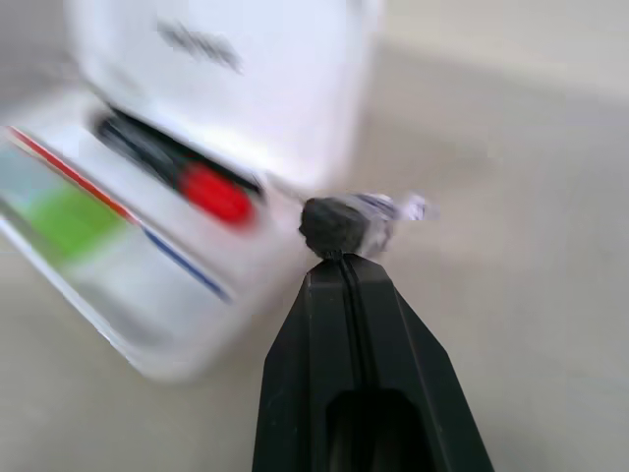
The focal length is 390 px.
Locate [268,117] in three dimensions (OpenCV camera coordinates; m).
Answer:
(-0.016, -0.049, 0.157)

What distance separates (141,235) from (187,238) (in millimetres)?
19

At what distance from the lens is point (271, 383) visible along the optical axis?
63mm

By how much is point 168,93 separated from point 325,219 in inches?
5.32

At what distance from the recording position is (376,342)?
6.2cm

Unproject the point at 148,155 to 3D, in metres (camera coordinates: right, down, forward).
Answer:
(-0.075, -0.038, 0.182)

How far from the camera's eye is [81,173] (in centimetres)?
19.7

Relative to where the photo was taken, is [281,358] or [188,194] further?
[188,194]

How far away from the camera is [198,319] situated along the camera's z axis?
137 millimetres

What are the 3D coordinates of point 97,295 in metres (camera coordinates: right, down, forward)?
(-0.079, 0.022, 0.143)

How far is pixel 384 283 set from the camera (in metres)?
0.07

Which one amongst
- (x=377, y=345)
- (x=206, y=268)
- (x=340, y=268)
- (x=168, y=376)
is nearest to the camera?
(x=377, y=345)

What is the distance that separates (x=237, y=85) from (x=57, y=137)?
12.7cm

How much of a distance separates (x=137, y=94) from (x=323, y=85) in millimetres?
124

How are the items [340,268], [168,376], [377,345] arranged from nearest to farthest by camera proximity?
[377,345], [340,268], [168,376]

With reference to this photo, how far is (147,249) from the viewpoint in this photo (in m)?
0.16

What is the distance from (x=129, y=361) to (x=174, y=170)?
8.5 cm

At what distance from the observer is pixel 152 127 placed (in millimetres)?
194

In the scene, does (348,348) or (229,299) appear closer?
(348,348)

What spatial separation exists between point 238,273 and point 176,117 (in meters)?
0.09

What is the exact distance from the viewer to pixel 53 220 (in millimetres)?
157

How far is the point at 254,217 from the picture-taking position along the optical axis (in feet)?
0.55
